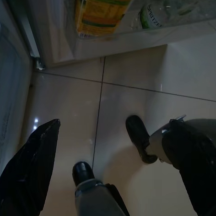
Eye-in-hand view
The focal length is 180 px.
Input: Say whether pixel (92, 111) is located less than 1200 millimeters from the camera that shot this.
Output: yep
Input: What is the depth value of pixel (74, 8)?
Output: about 27.9 centimeters
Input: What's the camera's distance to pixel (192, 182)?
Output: about 8.4 centimeters
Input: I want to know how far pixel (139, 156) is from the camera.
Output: about 69.9 centimeters
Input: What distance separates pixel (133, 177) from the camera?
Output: about 68.6 centimeters
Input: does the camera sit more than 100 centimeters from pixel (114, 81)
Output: nope
